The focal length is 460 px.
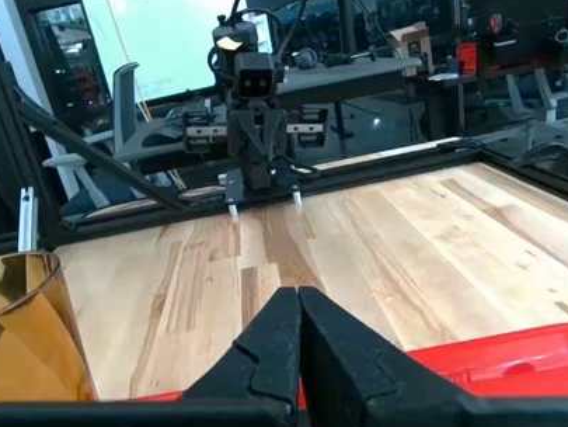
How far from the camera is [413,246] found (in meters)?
0.54

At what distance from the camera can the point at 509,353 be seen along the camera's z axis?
1.047ft

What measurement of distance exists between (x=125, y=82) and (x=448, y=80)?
168.6cm

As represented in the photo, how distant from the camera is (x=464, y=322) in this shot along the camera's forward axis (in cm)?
39.4

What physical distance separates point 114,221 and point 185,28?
9.490 ft

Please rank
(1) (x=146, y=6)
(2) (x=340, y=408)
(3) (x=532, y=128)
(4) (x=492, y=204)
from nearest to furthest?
(2) (x=340, y=408) → (4) (x=492, y=204) → (1) (x=146, y=6) → (3) (x=532, y=128)

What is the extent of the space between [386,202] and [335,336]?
2.059 ft

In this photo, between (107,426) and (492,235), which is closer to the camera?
(107,426)

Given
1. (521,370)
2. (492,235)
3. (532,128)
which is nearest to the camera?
(521,370)

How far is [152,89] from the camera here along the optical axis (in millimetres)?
3415

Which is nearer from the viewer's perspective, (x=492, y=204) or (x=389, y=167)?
(x=492, y=204)

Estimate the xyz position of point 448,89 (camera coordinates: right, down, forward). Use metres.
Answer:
(1.014, -0.769, 2.899)

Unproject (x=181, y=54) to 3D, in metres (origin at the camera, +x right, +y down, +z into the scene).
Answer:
(-0.763, -1.180, 3.367)

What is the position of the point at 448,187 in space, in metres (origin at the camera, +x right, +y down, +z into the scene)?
(0.248, -0.039, 0.706)

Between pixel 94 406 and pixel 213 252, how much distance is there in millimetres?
600

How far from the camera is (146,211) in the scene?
0.81m

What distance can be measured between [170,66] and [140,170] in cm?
248.8

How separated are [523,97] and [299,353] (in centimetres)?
431.1

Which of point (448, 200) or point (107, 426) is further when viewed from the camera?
point (448, 200)

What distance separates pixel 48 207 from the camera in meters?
0.75

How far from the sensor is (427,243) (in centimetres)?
54.4

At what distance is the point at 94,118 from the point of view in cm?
356.3

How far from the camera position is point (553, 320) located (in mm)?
378
